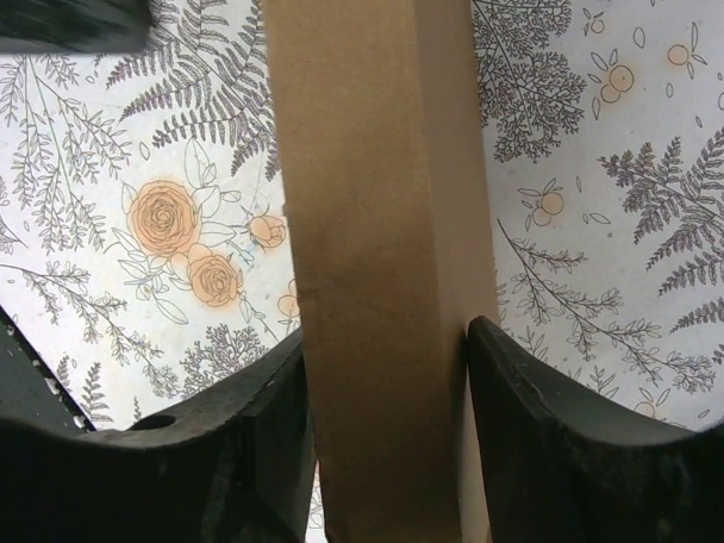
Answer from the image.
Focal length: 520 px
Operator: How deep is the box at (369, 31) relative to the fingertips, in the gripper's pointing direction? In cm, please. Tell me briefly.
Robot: 1.7 cm along the approach axis.
